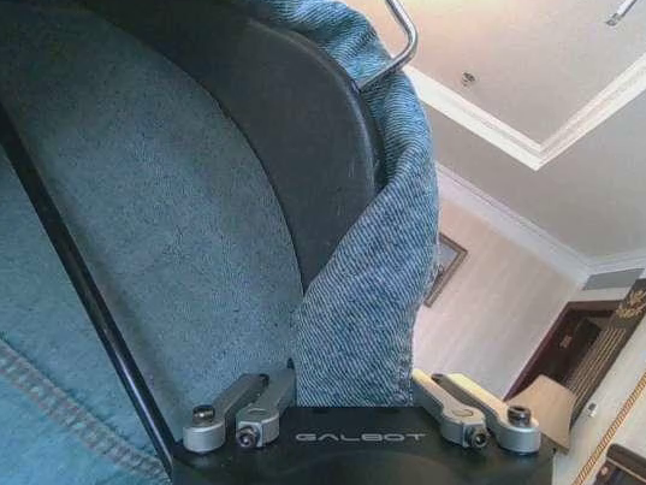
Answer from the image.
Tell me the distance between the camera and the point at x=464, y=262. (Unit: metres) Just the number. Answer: 4.20
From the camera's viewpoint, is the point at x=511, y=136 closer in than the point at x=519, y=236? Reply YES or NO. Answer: YES
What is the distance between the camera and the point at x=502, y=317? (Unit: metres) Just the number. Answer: 4.14
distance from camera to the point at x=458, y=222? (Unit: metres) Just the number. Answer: 4.24
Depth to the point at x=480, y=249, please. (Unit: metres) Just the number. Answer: 4.21
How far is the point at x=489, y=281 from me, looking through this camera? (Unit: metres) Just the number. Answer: 4.18
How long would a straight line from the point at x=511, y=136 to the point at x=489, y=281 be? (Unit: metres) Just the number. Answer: 1.42
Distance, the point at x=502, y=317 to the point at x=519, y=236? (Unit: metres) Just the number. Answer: 0.74
